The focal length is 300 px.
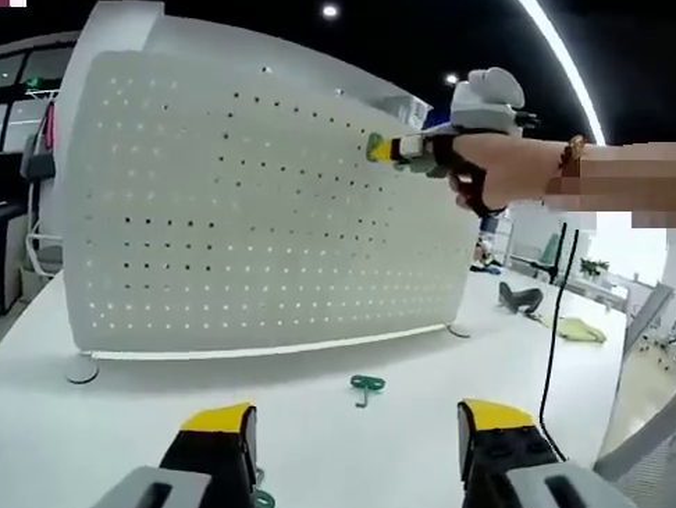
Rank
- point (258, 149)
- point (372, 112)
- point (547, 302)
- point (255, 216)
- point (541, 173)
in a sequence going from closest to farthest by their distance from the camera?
1. point (541, 173)
2. point (258, 149)
3. point (255, 216)
4. point (372, 112)
5. point (547, 302)

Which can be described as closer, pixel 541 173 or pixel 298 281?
pixel 541 173

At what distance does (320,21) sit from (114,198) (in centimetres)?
320.9

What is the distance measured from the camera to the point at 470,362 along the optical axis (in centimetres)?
46.4

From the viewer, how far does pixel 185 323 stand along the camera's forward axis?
32.8 cm

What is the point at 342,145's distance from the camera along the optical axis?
0.377 meters

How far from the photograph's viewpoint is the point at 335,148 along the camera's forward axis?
0.374 m

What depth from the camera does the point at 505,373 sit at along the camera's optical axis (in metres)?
0.426

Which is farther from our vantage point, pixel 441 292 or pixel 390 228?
pixel 441 292

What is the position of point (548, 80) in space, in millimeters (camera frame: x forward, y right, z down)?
(2323, 2412, -2089)

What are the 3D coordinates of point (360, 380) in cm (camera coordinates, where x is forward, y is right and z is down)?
(35.0, 2.8, 16.1)

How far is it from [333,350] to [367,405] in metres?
0.135

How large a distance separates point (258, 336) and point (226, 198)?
0.623ft

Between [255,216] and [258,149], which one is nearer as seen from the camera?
[258,149]

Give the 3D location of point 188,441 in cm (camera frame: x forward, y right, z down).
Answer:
(7.1, -4.9, 5.9)

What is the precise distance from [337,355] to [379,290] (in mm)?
127

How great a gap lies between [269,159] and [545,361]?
64.8 centimetres

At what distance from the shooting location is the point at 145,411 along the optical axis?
224 mm

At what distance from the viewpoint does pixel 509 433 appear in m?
0.071

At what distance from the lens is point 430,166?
303mm

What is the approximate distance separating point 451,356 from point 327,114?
0.441 metres

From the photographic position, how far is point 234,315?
1.185ft

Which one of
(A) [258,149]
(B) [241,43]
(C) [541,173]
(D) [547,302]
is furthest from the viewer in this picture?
(B) [241,43]
